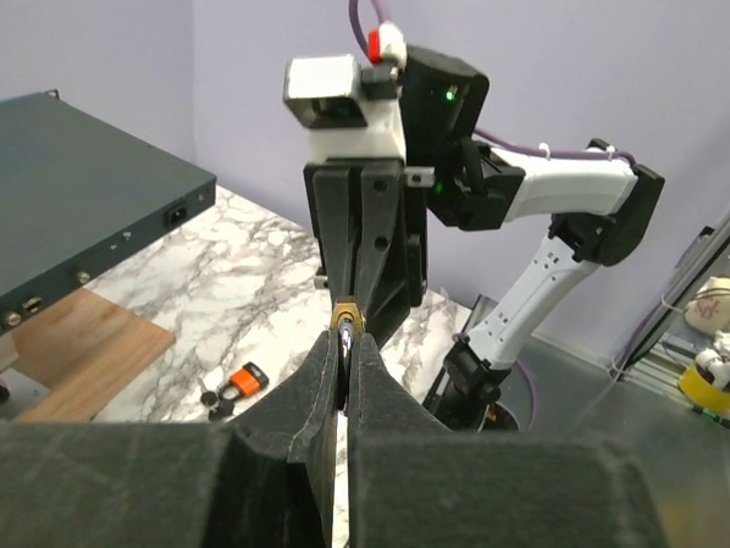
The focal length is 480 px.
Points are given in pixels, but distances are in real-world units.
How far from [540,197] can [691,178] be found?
44.1 centimetres

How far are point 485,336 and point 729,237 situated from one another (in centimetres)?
41.3

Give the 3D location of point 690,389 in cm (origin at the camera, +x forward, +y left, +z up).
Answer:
(89.5, -62.3, -22.2)

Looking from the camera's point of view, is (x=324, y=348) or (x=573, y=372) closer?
(x=324, y=348)

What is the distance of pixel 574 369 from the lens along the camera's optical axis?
904 millimetres

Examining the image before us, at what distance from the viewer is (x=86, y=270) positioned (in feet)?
1.486

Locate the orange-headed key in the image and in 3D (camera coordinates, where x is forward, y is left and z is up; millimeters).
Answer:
[250,380], at (715, 171, -160)

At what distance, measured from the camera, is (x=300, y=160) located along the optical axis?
40.80 inches

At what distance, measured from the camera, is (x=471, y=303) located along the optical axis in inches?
40.23

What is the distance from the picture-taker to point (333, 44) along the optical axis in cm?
87.4

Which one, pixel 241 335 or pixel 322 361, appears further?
pixel 241 335

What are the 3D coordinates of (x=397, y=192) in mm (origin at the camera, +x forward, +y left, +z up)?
(270, -18, 46)

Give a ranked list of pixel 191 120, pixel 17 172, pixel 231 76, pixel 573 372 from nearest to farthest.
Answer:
pixel 17 172
pixel 573 372
pixel 231 76
pixel 191 120

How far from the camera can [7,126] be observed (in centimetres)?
56.2

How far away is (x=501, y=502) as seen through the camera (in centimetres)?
3.1

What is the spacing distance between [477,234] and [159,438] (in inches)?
37.21

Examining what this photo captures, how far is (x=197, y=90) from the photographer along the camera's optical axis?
1.063 metres

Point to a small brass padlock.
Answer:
[346,316]

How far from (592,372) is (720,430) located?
0.242m
